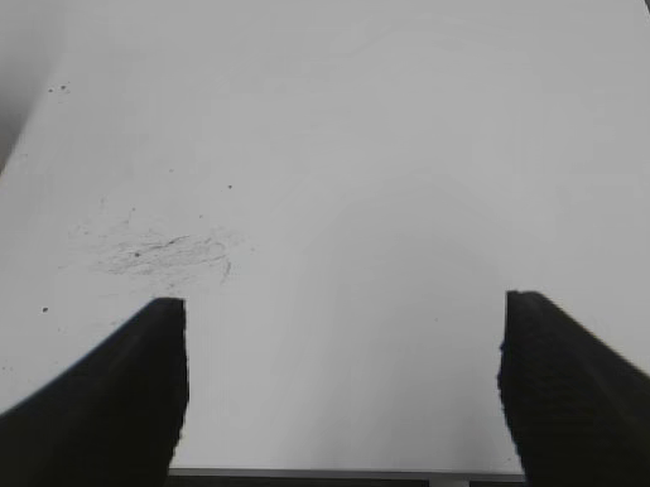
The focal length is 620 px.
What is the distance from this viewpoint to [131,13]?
1.806ft

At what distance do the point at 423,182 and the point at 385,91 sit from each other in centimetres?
9.6

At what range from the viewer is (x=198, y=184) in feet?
1.454

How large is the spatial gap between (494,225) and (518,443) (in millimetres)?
316

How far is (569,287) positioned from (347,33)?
28.6cm

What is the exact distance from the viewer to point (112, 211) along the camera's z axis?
432mm

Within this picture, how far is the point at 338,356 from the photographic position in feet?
1.211

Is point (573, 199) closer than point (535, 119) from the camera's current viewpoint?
Yes

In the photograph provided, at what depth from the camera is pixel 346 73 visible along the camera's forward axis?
501 mm

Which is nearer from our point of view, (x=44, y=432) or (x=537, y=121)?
(x=44, y=432)

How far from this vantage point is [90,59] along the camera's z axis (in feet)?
1.701

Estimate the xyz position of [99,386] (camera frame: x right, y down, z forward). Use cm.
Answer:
(-3.1, 1.9, 8.8)

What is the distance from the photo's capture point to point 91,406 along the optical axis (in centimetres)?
8.4

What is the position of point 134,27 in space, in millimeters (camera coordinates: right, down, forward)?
(-165, -188, 541)

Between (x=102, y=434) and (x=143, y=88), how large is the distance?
45.3cm

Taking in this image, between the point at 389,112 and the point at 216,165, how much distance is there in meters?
0.139

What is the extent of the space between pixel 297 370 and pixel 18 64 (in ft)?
1.166

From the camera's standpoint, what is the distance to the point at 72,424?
0.261 ft

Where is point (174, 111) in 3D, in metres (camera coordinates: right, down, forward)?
(-0.116, -0.102, 0.483)

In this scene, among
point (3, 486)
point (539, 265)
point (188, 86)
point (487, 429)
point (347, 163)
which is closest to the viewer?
point (3, 486)

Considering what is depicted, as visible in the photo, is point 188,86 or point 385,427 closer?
point 385,427

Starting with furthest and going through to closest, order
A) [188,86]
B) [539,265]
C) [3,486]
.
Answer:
1. [188,86]
2. [539,265]
3. [3,486]

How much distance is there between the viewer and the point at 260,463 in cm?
33.9
